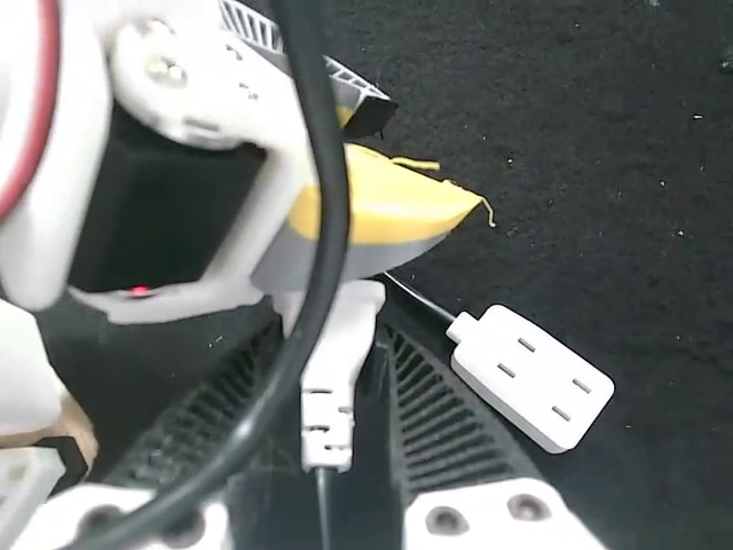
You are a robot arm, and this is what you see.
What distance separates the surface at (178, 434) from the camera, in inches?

The depth is 3.5 inches.

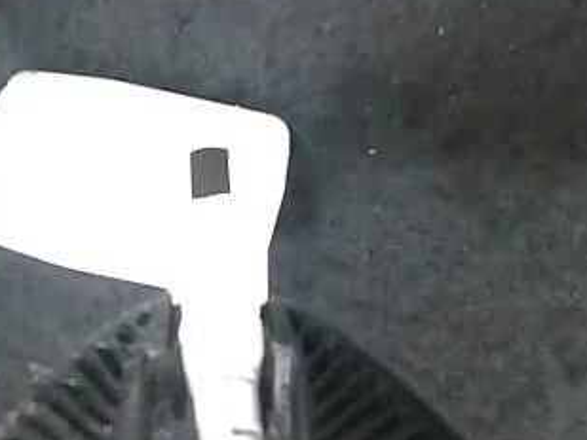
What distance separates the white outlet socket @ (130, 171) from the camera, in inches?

The depth is 5.5 inches.

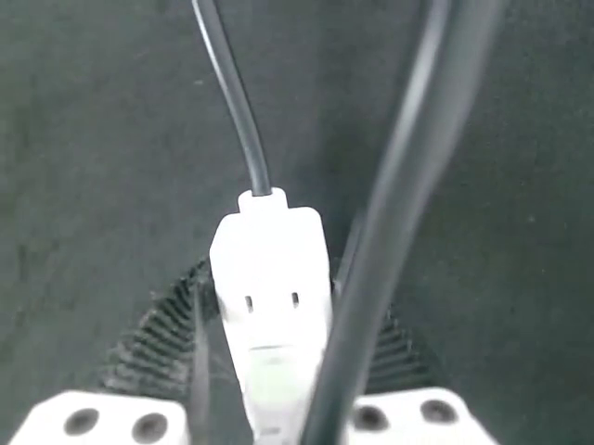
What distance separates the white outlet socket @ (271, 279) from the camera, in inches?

The depth is 4.3 inches.

